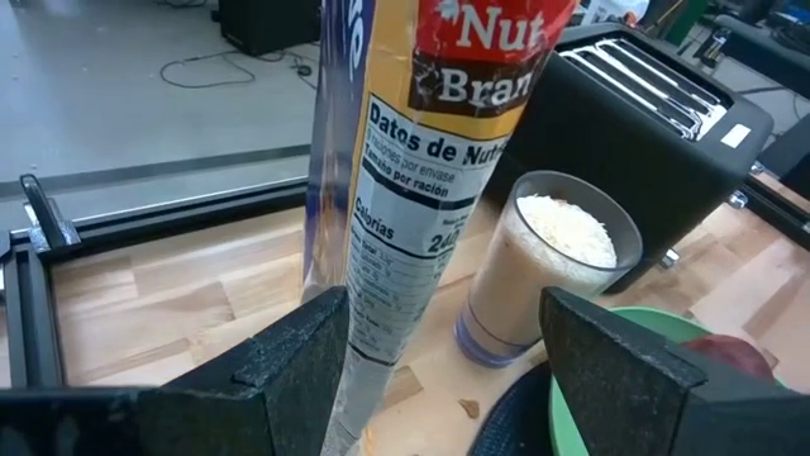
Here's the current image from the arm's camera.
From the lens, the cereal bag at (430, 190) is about 8.1 centimeters away.
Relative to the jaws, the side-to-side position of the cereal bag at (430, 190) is 0.6 centimeters left.
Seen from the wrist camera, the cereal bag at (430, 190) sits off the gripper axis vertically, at 3.5 centimeters up.
